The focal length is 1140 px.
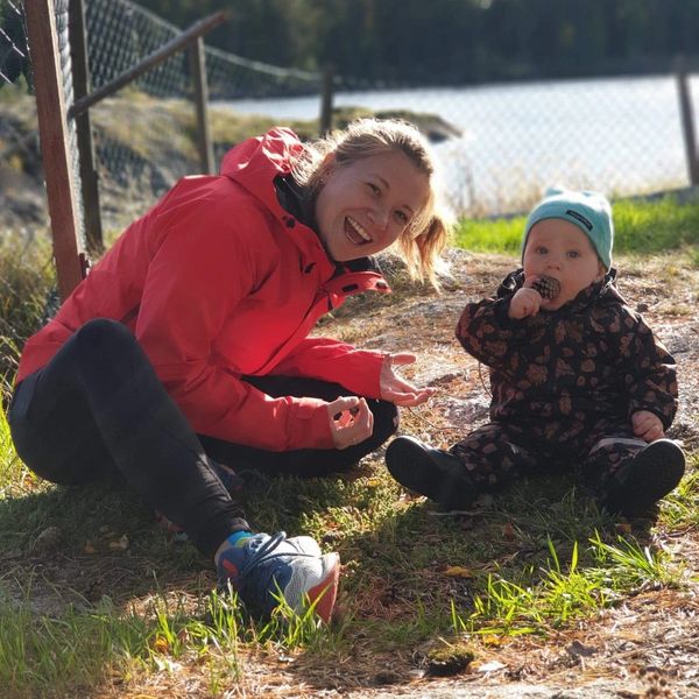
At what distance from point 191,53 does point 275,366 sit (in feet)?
19.0

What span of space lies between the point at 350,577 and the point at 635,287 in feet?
7.99

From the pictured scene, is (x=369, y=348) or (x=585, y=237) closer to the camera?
(x=585, y=237)

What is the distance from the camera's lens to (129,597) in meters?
2.93

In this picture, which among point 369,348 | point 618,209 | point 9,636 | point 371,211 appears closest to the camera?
point 9,636

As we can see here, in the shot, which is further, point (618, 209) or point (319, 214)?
point (618, 209)

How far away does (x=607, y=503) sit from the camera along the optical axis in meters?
3.08

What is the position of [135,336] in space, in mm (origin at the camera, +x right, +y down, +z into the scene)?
(-556, -35, 2967)

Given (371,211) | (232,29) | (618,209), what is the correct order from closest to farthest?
1. (371,211)
2. (618,209)
3. (232,29)

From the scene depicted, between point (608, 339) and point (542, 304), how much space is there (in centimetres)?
22

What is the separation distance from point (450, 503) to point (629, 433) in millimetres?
543

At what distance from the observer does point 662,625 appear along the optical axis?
248 centimetres

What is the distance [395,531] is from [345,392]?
58 centimetres

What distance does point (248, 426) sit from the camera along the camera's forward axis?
313 centimetres

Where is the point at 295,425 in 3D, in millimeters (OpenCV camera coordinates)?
(-151, 212, 3174)

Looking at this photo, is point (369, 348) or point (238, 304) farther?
point (369, 348)

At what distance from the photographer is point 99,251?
241 inches

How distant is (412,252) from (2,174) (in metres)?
11.2

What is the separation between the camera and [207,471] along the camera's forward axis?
9.00 ft

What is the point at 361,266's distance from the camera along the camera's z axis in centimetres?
332

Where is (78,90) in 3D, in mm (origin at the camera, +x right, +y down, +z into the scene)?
(-1490, -1426, 6277)

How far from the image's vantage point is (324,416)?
3.16m

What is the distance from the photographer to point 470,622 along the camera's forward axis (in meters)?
2.66
